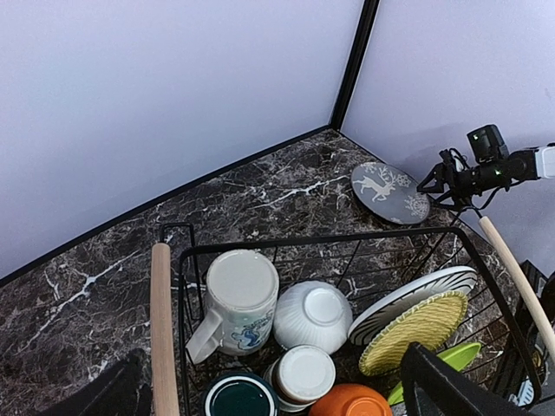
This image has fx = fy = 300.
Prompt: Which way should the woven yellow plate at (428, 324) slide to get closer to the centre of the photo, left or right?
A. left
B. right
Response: A

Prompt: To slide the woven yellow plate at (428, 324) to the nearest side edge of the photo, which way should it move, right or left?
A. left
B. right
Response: B

